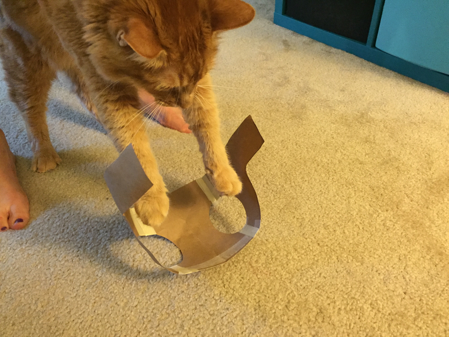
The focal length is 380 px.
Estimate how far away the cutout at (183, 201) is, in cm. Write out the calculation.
Opposite edges: (105, 180), (264, 140)
Physical span ≈ 22.4 cm
Span in the image = √((264 - 105)² + (180 - 140)²) = 164 px
Distance = focal length × physical span / span in the image = 380 × 22.4 / 164 = 51.9 cm
